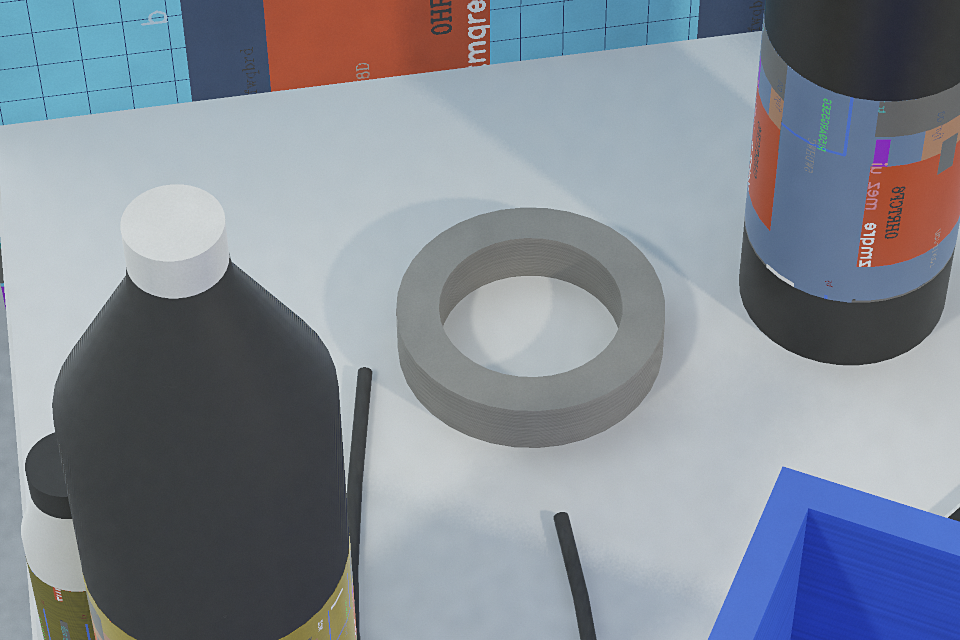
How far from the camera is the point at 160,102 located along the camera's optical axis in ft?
4.178

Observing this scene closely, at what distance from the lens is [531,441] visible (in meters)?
1.143

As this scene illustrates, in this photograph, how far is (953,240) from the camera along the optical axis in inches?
45.25

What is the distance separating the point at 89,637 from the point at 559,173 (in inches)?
12.99

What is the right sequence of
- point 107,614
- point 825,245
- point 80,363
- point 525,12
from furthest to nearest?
point 525,12
point 825,245
point 107,614
point 80,363

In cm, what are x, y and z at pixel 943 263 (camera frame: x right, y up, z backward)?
(18.9, 2.3, -115.1)

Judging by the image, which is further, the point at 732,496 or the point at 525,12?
the point at 525,12

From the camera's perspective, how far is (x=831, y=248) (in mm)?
1121

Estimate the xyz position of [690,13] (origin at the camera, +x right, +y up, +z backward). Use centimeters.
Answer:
(9.6, 14.0, -128.8)

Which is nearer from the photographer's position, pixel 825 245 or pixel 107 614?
pixel 107 614

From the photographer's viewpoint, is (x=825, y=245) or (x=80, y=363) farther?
(x=825, y=245)

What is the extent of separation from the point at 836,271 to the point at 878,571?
0.231m

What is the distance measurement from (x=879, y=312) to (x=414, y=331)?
0.190m

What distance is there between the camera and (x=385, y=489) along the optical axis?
113.2cm

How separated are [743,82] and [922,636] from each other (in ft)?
1.328

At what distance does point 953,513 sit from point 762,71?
19.0 centimetres

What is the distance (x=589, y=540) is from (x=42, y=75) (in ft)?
1.101

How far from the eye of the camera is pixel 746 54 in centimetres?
129.4

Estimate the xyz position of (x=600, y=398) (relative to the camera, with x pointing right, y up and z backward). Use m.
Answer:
(0.048, -0.032, -1.133)

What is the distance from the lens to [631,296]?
1167 mm

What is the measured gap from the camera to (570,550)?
1105 mm

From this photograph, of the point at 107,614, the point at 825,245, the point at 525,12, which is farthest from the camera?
the point at 525,12

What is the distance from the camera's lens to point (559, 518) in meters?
1.115
